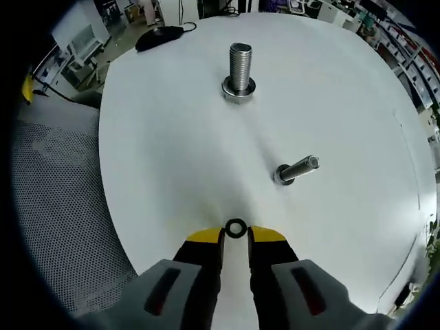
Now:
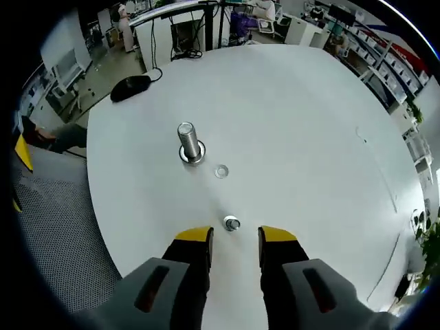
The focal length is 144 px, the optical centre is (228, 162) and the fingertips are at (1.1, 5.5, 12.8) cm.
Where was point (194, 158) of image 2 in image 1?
[240, 92]
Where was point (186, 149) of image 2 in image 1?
[235, 77]
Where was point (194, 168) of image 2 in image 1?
[239, 106]
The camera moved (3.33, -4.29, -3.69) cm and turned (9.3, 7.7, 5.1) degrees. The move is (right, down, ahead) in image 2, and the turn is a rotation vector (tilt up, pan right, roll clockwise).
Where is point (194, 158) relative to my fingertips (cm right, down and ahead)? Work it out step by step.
In image 1: (240, 92)
Lens distortion: too large to triangulate
Depth ≈ 19.0 cm
Right of the camera = (x - centre x) * depth / focal length = (194 - 228) * 19.0 / 144 = -4.5 cm
Down from the camera = (y - centre y) * depth / focal length = (158 - 162) * 19.0 / 144 = -0.5 cm
From the fingertips = (right, down, depth) - fingertips = (-4.5, -0.5, 19.0) - (1.1, 5.5, 12.8) = (-5.6, -6.0, 6.2) cm
If I closed now, would that point be between the fingertips? no
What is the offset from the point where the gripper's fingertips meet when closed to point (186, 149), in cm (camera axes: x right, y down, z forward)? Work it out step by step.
In image 1: (235, 77)
Lens distortion: too large to triangulate
Depth ≈ 16.8 cm
Right of the camera = (x - centre x) * depth / focal length = (186 - 228) * 16.8 / 144 = -4.9 cm
Down from the camera = (y - centre y) * depth / focal length = (149 - 162) * 16.8 / 144 = -1.5 cm
From the fingertips = (right, down, depth) - fingertips = (-4.9, -1.5, 16.8) - (1.1, 5.5, 12.8) = (-6.0, -7.0, 4.0) cm
If I closed now, would that point be between the fingertips? no
